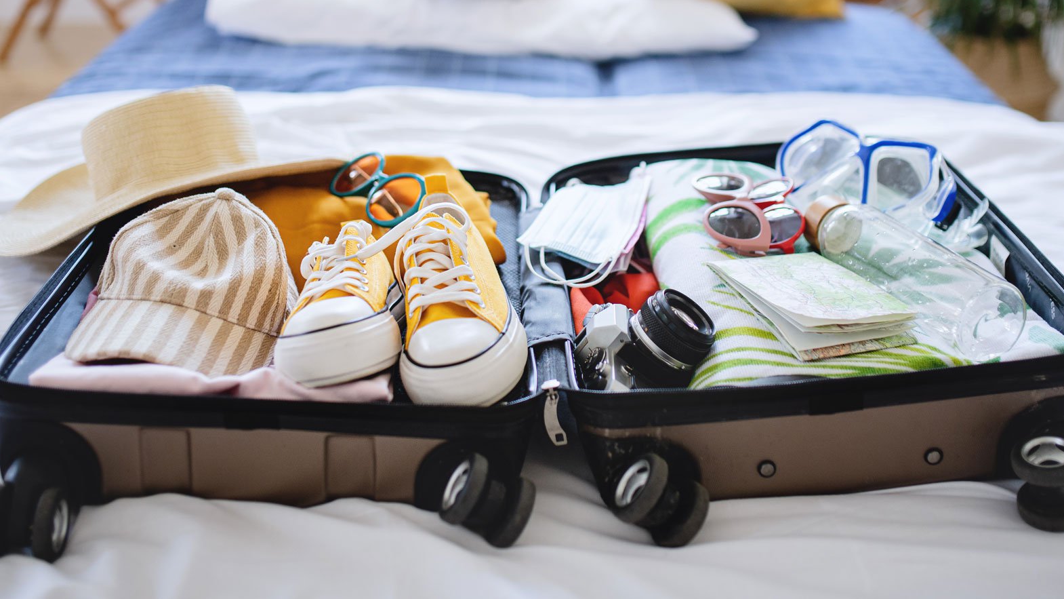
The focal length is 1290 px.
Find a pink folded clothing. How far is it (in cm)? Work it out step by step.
Location: (203, 383)
Edge pixels: (30, 375), (390, 394)
Apparent size = √((390 − 30)² + (394 − 375)²) = 361 px
True size ≈ 23.8 cm
Depth = focal length × true size / apparent size = 1290 × 23.8 / 361 = 85.0 cm
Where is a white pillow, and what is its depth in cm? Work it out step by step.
Location: (469, 18)
Edge pixels: (209, 6), (753, 30)
Apparent size = √((753 − 209)² + (30 − 6)²) = 545 px
True size ≈ 73.5 cm
Depth = focal length × true size / apparent size = 1290 × 73.5 / 545 = 174.0 cm
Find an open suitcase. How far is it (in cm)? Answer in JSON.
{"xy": [496, 437], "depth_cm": 85.3}
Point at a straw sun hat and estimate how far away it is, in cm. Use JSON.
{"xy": [141, 165], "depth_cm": 109.6}
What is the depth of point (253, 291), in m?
0.936
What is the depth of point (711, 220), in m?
1.058
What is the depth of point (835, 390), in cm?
86.4
